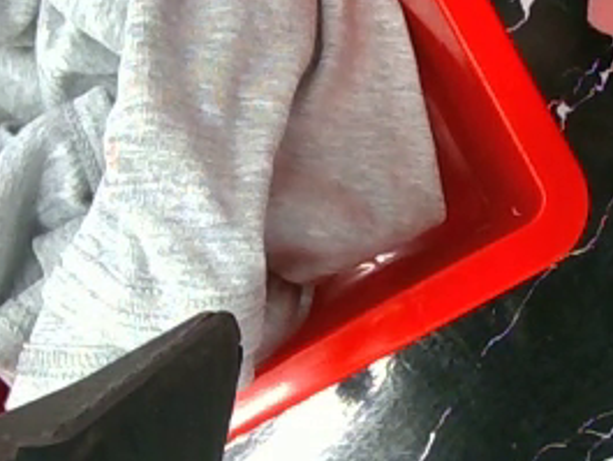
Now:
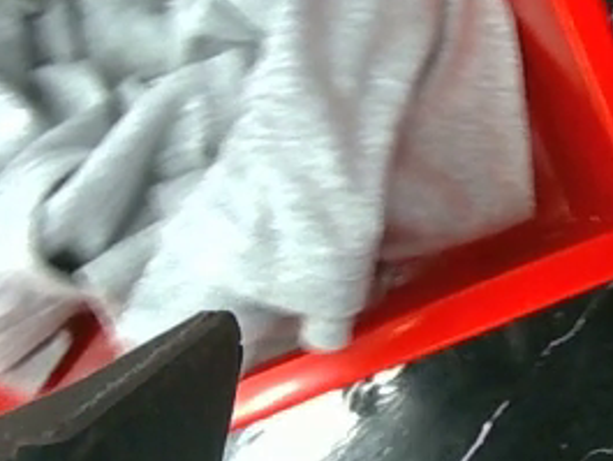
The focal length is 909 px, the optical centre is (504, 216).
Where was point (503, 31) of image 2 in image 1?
[393, 26]
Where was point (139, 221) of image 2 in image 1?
[25, 278]
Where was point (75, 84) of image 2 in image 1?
out of view
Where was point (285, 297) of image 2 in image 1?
hidden
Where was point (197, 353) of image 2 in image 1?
on the gripper
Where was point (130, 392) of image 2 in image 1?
on the gripper
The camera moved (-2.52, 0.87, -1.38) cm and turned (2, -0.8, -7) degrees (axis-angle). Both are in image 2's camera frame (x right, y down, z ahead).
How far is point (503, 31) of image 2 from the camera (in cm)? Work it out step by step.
Match in image 1: (393, 26)
Lens distortion: small
Corrected for the turn = (393, 26) rotated by (-2, 0.8, 7) degrees = (428, 48)
Disparity in x = 428 - 503 = -75 px
Pixels from centre = 428 - 504 = -76 px
Depth = (focal length × move right - pixels from centre × move ahead) / disparity = (909 × (-2.52) - (-76) × (-1.38)) / (-75) = (-2290.68 - 104.88) / (-75) = -2395.56 / (-75) = 31.9 cm
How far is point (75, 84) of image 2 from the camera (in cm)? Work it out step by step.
Match in image 1: out of view, so can't triangulate
Depth ≈ 28.9 cm
